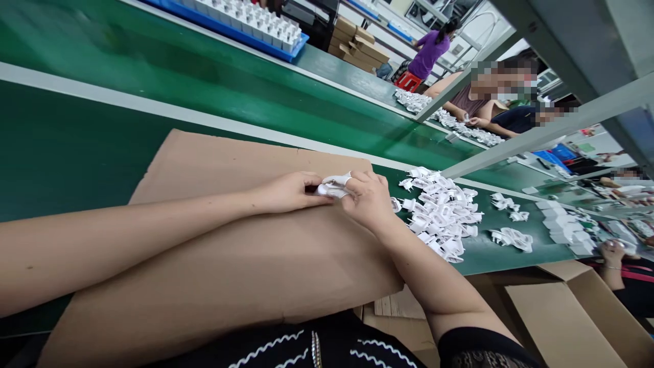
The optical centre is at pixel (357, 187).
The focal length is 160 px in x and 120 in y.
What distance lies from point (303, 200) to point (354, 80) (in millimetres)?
820

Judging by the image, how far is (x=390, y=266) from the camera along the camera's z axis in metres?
0.288

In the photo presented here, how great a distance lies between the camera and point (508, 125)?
1590 millimetres

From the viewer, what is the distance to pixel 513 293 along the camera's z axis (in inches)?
21.70

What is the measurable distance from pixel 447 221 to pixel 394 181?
0.586 feet

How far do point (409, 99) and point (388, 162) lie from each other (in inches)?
24.47

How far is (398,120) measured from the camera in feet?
2.291

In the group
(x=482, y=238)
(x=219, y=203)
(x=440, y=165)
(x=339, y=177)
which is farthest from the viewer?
(x=440, y=165)

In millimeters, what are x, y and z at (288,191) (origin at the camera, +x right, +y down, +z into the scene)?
(-97, 8, 226)

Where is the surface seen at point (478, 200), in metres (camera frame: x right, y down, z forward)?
(0.471, 0.072, 0.618)

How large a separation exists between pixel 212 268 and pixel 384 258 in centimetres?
25.5

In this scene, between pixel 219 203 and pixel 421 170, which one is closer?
pixel 219 203

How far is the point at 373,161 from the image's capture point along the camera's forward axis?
0.433 meters

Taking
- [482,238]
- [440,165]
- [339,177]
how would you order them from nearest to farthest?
[339,177], [482,238], [440,165]

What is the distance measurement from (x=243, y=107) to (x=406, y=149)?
49.7cm

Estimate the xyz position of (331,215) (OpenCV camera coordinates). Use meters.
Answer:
(-0.047, 0.072, 0.299)

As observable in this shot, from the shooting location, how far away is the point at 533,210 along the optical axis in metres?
0.830

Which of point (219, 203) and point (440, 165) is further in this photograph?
point (440, 165)

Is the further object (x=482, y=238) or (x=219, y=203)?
(x=482, y=238)

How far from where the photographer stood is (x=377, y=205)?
0.231 metres

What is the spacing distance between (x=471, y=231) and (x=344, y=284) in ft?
1.264

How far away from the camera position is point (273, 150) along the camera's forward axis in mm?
319

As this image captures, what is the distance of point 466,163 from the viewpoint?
48.3 cm
